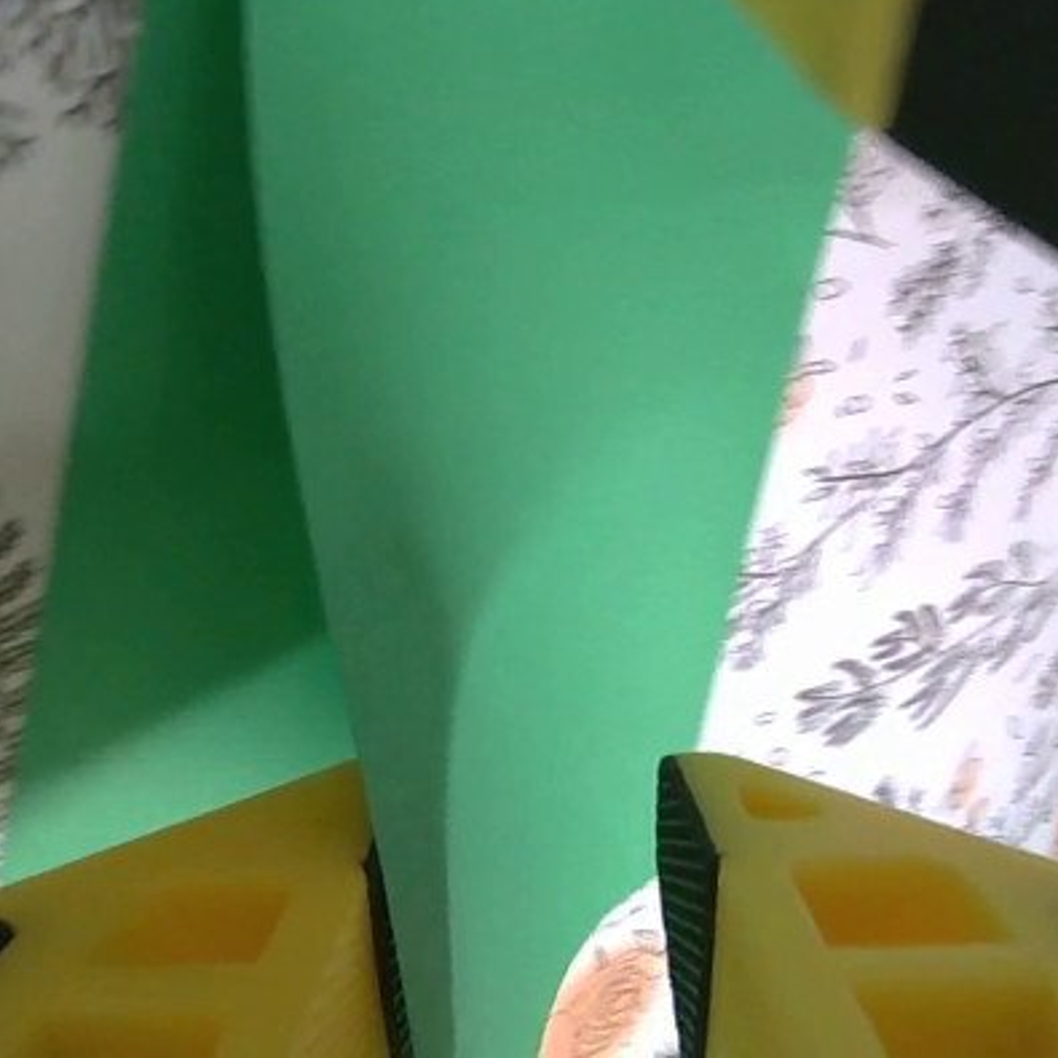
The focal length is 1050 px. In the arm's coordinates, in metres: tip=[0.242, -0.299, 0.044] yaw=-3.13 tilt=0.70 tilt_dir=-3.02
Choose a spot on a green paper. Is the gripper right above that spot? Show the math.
Green paper: at (547, 180)
Spot straight below the gripper: (378, 664)
Offset right in the picture ≈ 0.027 m
Offset up in the picture ≈ 0.048 m
Picture right, in the arm's axes = (cos(yaw), sin(yaw)) = (cos(-3.13), sin(-3.13)) = (-1.000, -0.012)
Picture up, in the arm's axes = (-sin(yaw), cos(yaw)) = (0.012, -1.000)
Move = offset right · picture right + offset up · picture up = 0.027 · (-1.000, -0.012) + 0.048 · (0.012, -1.000) = (-0.026, -0.048) m
Goal = tip + move = (0.242, -0.299) + (-0.026, -0.048) = (0.216, -0.347) m
Distance to move = √((-0.026)² + (-0.048)²) = 0.055 m
Lined up (within 0.02 m)? 0.055 ≥ 0.02, so no
